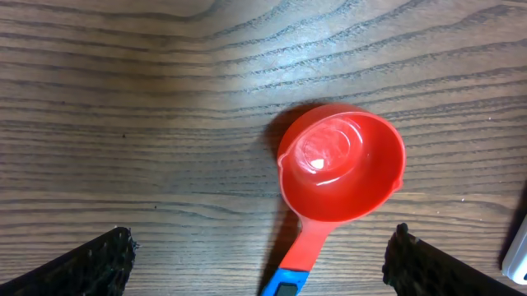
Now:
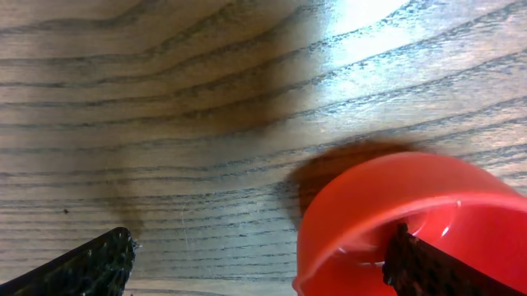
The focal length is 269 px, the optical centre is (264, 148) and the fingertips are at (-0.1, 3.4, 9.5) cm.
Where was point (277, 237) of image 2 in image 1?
[262, 163]
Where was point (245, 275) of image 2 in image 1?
[239, 191]
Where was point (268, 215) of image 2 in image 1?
[258, 146]
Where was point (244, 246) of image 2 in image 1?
[240, 168]
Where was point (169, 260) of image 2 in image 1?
[188, 178]
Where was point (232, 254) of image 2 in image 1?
[232, 174]
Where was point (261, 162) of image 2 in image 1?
[259, 110]
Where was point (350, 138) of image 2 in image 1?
[309, 100]
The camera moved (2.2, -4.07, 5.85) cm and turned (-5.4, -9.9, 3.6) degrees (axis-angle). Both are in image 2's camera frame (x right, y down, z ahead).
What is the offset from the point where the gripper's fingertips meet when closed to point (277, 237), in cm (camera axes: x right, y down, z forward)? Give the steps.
Match in image 1: (262, 163)
Lens distortion: small
With the camera's turn undone = (262, 163) rotated by (5.4, 9.9, -3.6) degrees = (309, 136)
Disparity in y = 136 - 237 = -101 px
Pixels from centre = 136 - 148 = -12 px
Depth = (focal length × move down - pixels from centre × move ahead) / disparity = (269 × (-4.07) - (-12) × 5.85) / (-101) = (-1094.83 - (-70.2)) / (-101) = -1024.63 / (-101) = 10.1 cm
Right of the camera = (x - centre x) × depth / focal length = (277 - 264) × 10.1 / 269 = 0.5 cm
Down from the camera = (y - centre y) × depth / focal length = (237 - 148) × 10.1 / 269 = 3.3 cm
From the fingertips = (right, down, depth) - fingertips = (0.5, 3.3, 10.1) - (-0.1, 3.4, 9.5) = (0.6, -0.1, 0.6) cm
Between the fingers? maybe
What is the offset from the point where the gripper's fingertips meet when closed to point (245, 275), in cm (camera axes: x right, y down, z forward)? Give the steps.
Match in image 1: (239, 191)
Lens distortion: small
With the camera's turn undone = (239, 191) rotated by (5.4, 9.9, -3.6) degrees = (288, 165)
Disparity in y = 165 - 275 = -110 px
Pixels from centre = 165 - 148 = 17 px
Depth = (focal length × move down - pixels from centre × move ahead) / disparity = (269 × (-4.07) - 17 × 5.85) / (-110) = (-1094.83 - 99.45) / (-110) = -1194.28 / (-110) = 10.9 cm
Right of the camera = (x - centre x) × depth / focal length = (245 - 264) × 10.9 / 269 = -0.8 cm
Down from the camera = (y - centre y) × depth / focal length = (275 - 148) × 10.9 / 269 = 5.1 cm
From the fingertips = (right, down, depth) - fingertips = (-0.8, 5.1, 10.9) - (-0.1, 3.4, 9.5) = (-0.7, 1.7, 1.4) cm
Between the fingers? no
